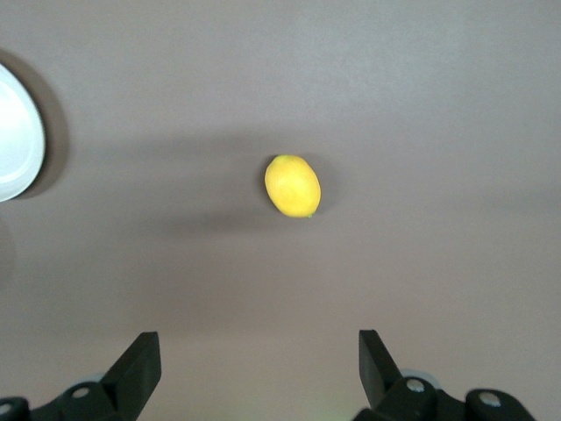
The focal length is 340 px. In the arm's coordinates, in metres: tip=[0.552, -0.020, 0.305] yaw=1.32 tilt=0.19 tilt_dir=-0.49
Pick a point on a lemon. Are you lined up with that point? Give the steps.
Lemon: pixel (291, 180)
Spot straight below the gripper: (280, 196)
Gap right in the image ≈ 0.012 m
Gap up in the image ≈ 0.020 m
Image right, in the arm's axes = (cos(yaw), sin(yaw)) = (cos(1.32), sin(1.32)) = (0.248, 0.969)
Image up, in the arm's axes = (-sin(yaw), cos(yaw)) = (-0.969, 0.248)
Move = gap right × image right + gap up × image up = 0.012 × (0.248, 0.969) + 0.020 × (-0.969, 0.248) = (-0.016, 0.017) m
Target = tip + move = (0.552, -0.020) + (-0.016, 0.017) = (0.536, -0.003) m
Length of the move = √((-0.016)² + 0.017²) = 0.023 m
Lined up (within 0.02 m)? 0.023 ≥ 0.02, so no
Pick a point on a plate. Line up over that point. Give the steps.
Plate: pixel (22, 133)
Spot straight below the gripper: (280, 196)
Gap right in the image ≈ -0.330 m
Gap up in the image ≈ 0.076 m
Image right, in the arm's axes = (cos(yaw), sin(yaw)) = (cos(1.32), sin(1.32)) = (0.248, 0.969)
Image up, in the arm's axes = (-sin(yaw), cos(yaw)) = (-0.969, 0.248)
Move = gap right × image right + gap up × image up = -0.330 × (0.248, 0.969) + 0.076 × (-0.969, 0.248) = (-0.155, -0.301) m
Target = tip + move = (0.552, -0.020) + (-0.155, -0.301) = (0.397, -0.321) m
Length of the move = √((-0.155)² + (-0.301)²) = 0.339 m
Lined up already (within 0.02 m)? 0.339 ≥ 0.02, so no
